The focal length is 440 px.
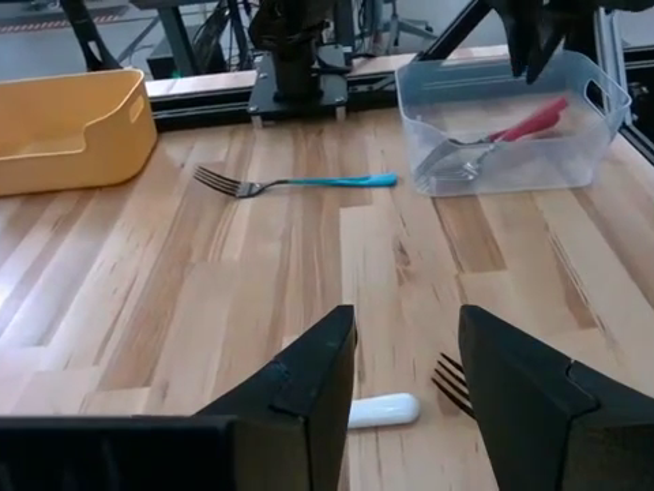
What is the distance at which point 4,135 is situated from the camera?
57.5 centimetres

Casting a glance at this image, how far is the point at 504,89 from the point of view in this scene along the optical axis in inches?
21.48

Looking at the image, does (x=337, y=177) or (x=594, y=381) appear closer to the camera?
(x=594, y=381)

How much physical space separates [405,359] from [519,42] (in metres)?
0.290

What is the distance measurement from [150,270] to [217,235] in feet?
0.211

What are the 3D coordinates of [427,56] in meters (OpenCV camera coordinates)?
(0.122, -0.229, 0.526)

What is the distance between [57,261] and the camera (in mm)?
428

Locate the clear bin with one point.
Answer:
(574, 152)

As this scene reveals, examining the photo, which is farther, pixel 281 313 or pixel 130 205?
pixel 130 205

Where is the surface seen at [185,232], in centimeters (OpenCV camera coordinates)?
(-13.2, -1.2, 43.3)

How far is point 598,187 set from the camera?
0.395 m

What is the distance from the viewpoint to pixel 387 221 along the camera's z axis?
0.403 meters

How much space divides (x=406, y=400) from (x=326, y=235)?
0.179 m

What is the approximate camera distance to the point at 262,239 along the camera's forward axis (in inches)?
16.13

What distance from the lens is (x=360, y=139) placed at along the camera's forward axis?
1.708 ft

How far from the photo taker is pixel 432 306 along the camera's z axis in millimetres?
323

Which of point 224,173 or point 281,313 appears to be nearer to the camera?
point 281,313

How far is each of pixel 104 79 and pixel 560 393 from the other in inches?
24.22
